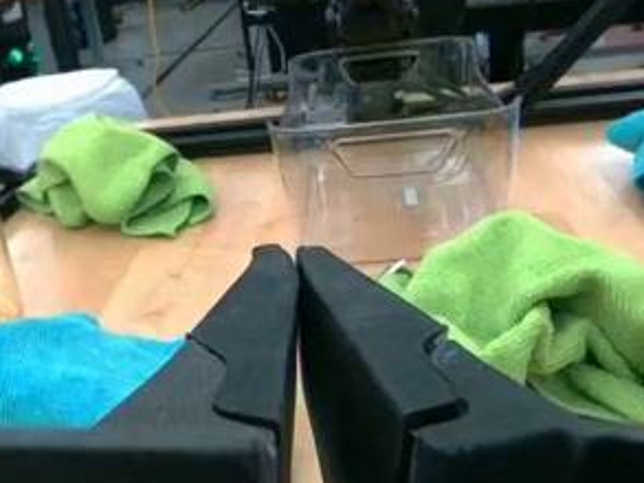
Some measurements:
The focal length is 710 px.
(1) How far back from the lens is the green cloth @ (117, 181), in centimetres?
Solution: 62.9 centimetres
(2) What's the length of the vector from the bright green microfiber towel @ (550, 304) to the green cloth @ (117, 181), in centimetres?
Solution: 41.2 centimetres
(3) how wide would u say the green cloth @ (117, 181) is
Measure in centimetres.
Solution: 9.3 centimetres
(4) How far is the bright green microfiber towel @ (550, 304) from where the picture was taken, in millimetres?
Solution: 292 millimetres
